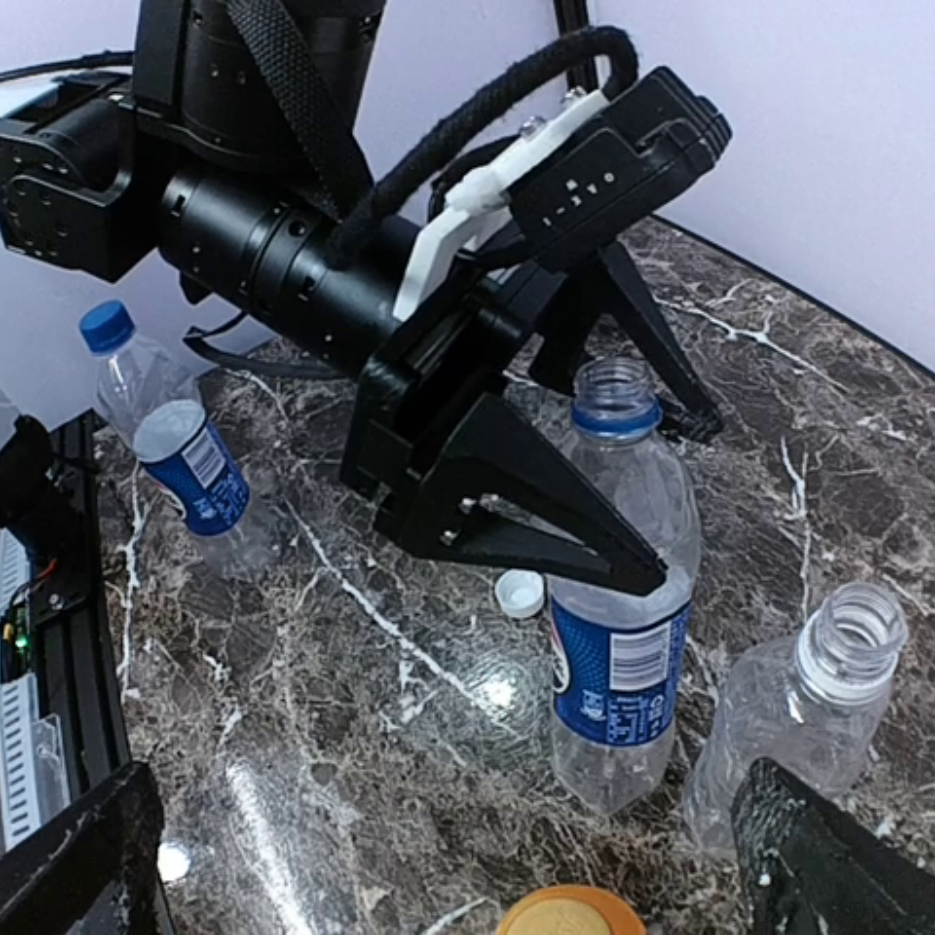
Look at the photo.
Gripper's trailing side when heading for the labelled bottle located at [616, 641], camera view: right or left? left
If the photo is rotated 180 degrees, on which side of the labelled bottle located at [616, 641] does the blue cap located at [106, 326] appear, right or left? right
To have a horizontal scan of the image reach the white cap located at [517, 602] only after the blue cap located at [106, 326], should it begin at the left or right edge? left
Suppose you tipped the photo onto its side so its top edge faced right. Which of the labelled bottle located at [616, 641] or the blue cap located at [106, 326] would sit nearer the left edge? the labelled bottle
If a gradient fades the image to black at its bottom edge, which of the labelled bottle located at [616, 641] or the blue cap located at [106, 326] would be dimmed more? the labelled bottle
